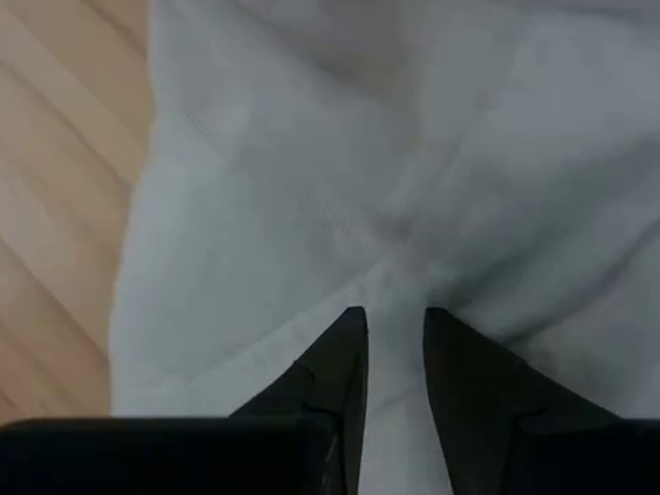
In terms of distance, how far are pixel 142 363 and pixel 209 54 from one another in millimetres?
105

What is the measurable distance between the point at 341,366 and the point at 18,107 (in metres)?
0.16

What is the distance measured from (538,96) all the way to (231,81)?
0.08m

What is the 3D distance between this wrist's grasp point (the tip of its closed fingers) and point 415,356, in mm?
18

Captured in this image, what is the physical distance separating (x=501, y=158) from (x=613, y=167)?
0.03 m

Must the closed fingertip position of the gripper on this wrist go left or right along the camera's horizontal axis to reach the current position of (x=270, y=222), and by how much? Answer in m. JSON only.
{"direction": "left", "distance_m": 0.036}

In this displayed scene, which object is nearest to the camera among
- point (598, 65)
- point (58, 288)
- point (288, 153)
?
point (598, 65)

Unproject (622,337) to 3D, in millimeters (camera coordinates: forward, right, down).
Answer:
(104, 72, 22)

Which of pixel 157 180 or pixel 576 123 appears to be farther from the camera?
pixel 157 180

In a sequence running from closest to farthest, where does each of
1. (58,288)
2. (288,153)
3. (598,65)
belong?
(598,65) < (288,153) < (58,288)

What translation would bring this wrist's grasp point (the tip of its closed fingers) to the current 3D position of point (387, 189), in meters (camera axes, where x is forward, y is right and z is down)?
(0.012, -0.003, -0.036)

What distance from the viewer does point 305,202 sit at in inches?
5.07

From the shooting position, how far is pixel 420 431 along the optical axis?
123mm

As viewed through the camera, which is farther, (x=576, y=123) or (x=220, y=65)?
(x=220, y=65)

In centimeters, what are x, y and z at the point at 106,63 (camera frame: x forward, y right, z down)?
(15.3, -7.4, -6.1)

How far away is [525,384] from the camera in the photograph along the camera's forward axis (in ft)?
0.21

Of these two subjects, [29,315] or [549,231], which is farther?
[29,315]

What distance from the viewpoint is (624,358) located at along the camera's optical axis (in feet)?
0.34

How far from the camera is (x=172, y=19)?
0.14m

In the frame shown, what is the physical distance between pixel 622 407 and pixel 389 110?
96mm

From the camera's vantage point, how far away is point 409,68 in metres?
0.11

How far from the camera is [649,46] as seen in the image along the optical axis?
0.10 metres

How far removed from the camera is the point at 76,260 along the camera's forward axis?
6.67 inches

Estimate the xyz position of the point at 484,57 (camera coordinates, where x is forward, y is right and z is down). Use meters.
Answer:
(0.108, 0.039, -0.047)

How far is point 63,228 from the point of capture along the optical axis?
0.17m

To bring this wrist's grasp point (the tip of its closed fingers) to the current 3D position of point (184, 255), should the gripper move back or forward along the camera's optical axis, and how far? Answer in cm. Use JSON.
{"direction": "forward", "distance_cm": 3.8}

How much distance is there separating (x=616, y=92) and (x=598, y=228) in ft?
0.10
